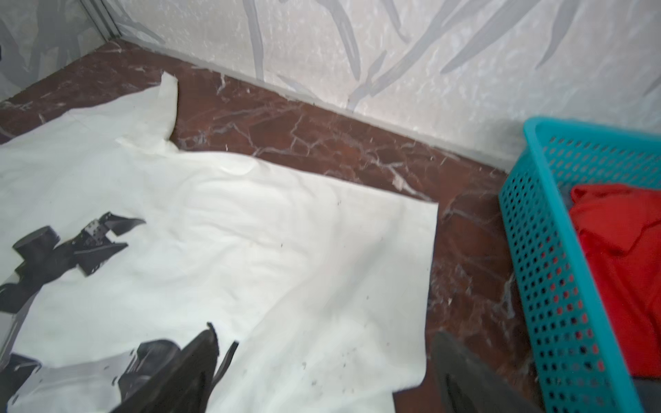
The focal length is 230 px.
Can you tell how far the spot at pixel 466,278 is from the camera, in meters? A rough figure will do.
0.29 m from the camera.
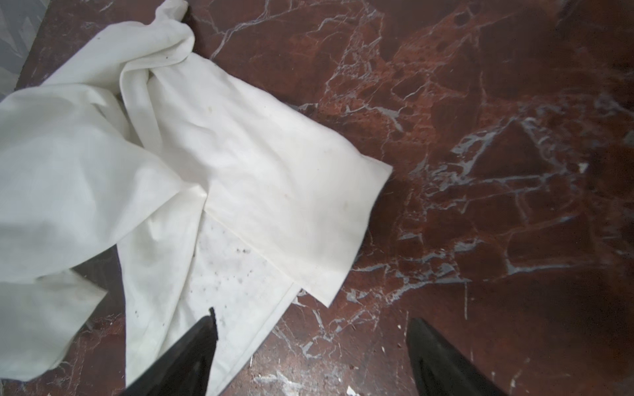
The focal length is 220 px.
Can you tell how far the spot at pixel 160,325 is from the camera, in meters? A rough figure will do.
0.20 m from the camera.
